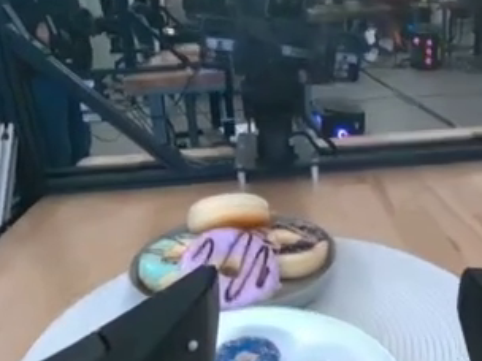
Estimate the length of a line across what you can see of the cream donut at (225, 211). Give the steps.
Actual span ≈ 7.9 cm
Edge pixels: (188, 214), (269, 208)
Apparent span = √((269 − 188)² + (214 − 208)²) = 81 px
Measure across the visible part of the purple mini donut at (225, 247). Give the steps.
Actual span ≈ 7.9 cm
Edge pixels: (200, 236), (270, 295)
Apparent span = √((270 − 200)² + (295 − 236)²) = 92 px
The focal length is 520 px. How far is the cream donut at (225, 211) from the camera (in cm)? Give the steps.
Depth = focal length × actual span ÷ apparent span = 520 × 7.9 ÷ 81 = 50.7 cm
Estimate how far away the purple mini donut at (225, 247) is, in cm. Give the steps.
Depth = focal length × actual span ÷ apparent span = 520 × 7.9 ÷ 92 = 44.7 cm
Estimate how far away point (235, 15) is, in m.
0.566
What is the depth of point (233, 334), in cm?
38.5
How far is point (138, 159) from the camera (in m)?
0.825
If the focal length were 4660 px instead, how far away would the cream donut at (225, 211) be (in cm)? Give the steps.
Depth = focal length × actual span ÷ apparent span = 4660 × 7.9 ÷ 81 = 454.5 cm
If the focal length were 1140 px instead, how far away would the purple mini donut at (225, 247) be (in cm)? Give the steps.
Depth = focal length × actual span ÷ apparent span = 1140 × 7.9 ÷ 92 = 97.9 cm
